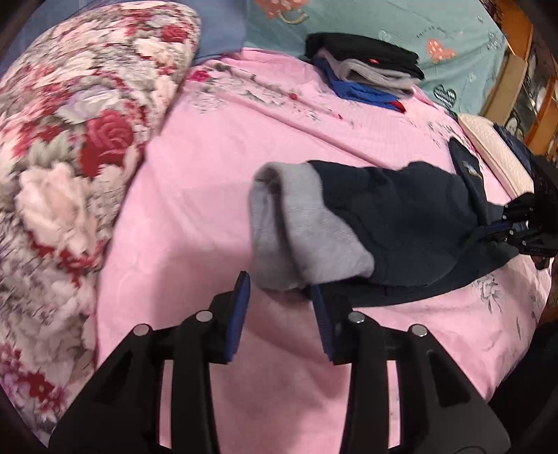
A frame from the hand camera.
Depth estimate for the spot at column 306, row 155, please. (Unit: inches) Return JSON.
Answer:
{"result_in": 10.0}
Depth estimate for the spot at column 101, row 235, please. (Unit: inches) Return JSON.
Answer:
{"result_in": 4.9}
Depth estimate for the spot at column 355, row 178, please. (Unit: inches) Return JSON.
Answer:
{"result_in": 6.6}
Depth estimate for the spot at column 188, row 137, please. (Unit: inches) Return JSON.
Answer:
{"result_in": 9.4}
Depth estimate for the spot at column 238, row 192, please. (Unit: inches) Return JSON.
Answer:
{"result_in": 8.0}
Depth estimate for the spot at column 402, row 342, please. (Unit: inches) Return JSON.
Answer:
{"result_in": 2.6}
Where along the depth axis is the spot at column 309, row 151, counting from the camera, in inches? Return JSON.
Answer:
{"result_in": 10.3}
